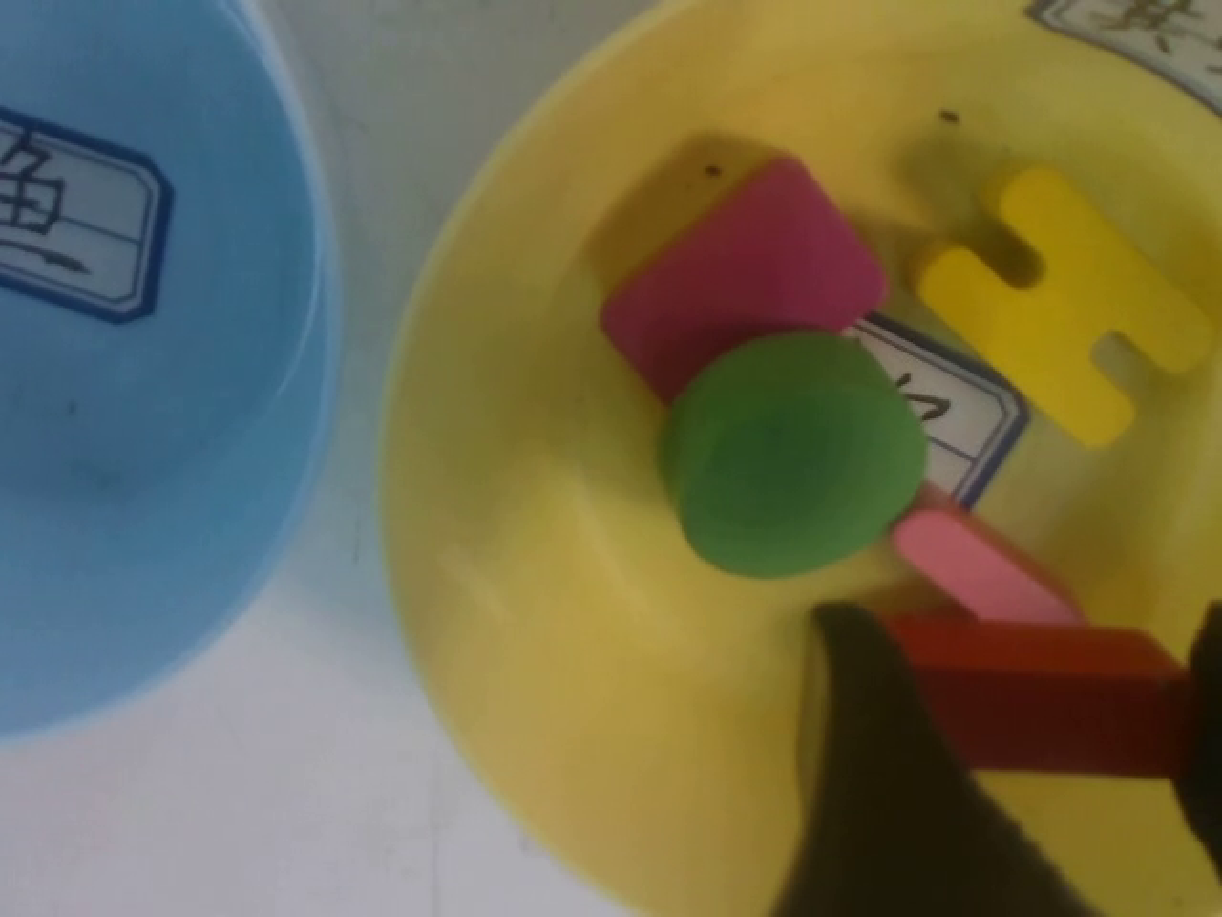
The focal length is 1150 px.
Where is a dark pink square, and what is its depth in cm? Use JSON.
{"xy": [736, 276], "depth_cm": 14.8}
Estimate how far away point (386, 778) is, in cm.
19.5
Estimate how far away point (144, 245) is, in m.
0.169
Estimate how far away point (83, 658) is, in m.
0.151
